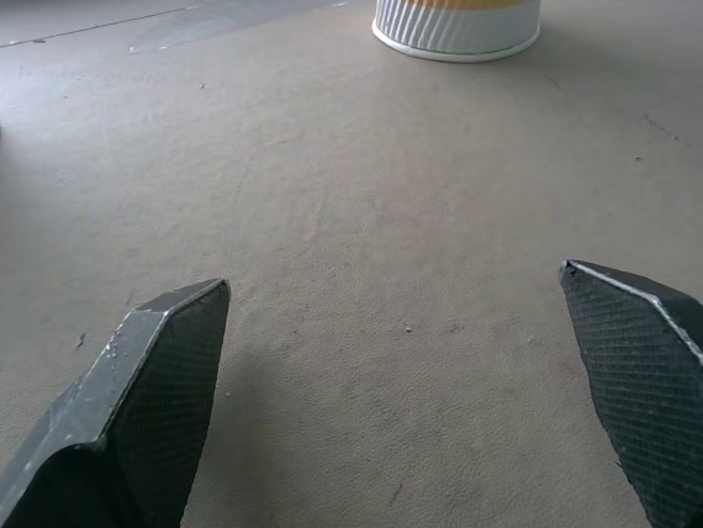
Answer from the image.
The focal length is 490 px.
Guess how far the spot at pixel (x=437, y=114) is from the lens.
171 mm
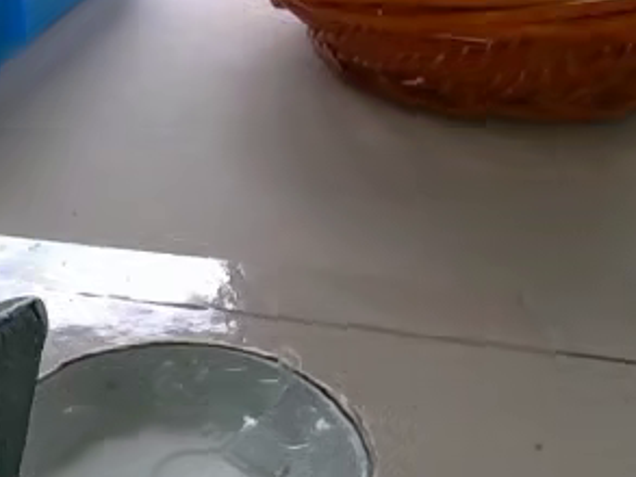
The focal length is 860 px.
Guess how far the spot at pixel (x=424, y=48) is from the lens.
326 mm
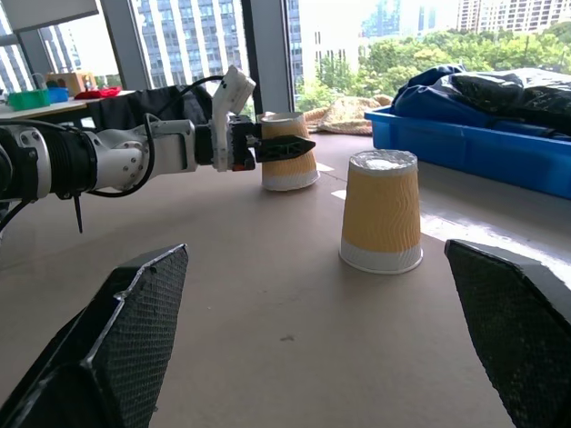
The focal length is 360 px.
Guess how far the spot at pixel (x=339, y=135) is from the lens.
688 mm
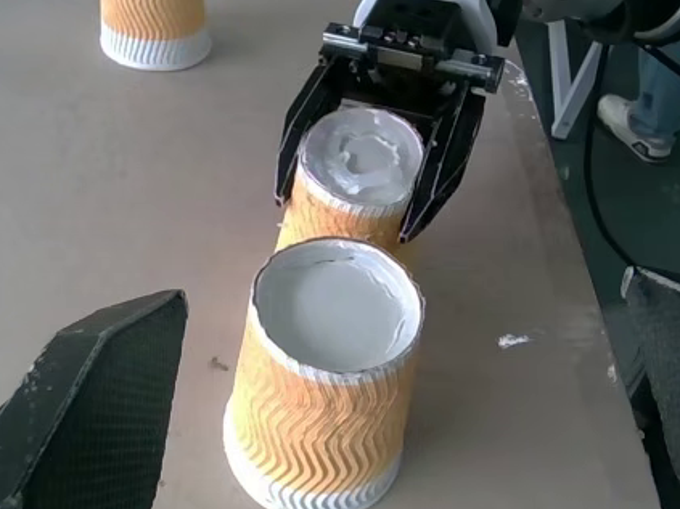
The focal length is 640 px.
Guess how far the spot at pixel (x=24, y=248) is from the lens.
296 mm
